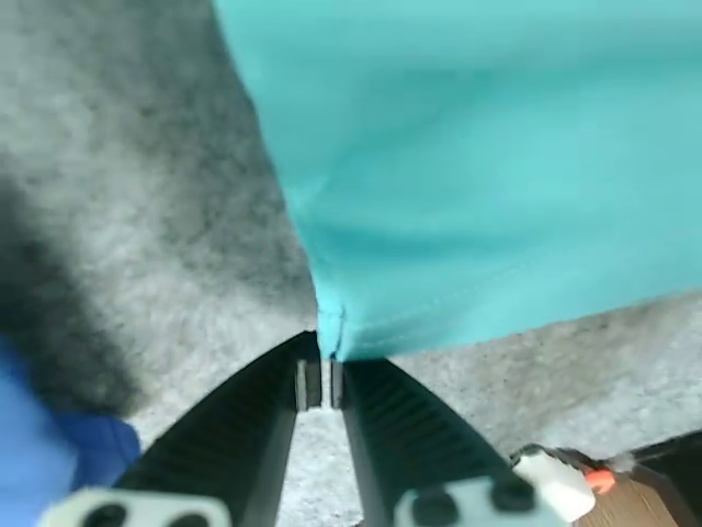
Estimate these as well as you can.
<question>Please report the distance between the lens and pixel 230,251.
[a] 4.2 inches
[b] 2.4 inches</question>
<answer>a</answer>
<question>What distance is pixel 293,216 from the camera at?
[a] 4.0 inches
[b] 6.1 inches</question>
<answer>a</answer>
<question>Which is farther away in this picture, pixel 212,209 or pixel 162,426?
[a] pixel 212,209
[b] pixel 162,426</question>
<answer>b</answer>
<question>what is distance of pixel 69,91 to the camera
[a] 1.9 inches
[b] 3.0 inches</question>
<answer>b</answer>
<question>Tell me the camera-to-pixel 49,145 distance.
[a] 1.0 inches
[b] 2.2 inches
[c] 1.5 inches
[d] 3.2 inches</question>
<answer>d</answer>
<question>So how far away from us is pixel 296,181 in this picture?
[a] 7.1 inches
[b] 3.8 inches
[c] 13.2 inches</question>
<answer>b</answer>
